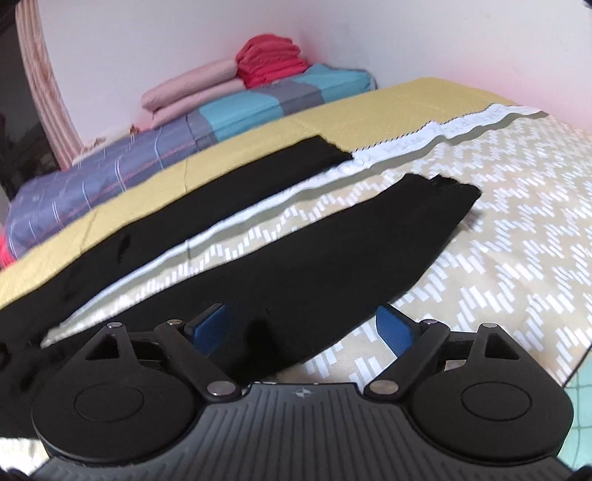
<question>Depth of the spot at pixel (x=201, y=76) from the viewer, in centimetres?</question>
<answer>104.6 centimetres</answer>
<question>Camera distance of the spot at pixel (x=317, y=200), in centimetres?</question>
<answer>27.7 centimetres</answer>
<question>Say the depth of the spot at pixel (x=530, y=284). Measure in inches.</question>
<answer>5.4 inches</answer>
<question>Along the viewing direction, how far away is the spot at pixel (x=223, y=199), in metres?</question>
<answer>0.325 metres</answer>
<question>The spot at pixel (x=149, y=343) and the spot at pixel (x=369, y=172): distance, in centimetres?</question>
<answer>27.6 centimetres</answer>
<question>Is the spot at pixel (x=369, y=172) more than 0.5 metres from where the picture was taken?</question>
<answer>no</answer>
